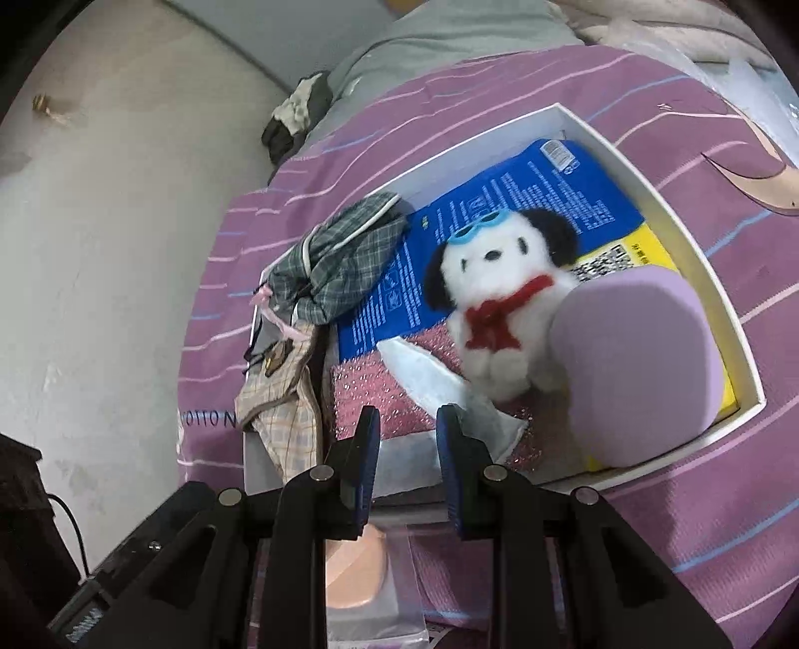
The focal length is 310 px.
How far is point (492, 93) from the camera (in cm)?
18.4
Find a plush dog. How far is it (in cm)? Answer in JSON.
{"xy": [498, 271], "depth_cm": 10.5}
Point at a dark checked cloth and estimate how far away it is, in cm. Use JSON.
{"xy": [342, 275], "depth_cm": 17.6}
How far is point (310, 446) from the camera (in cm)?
13.7
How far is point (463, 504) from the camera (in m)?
0.07
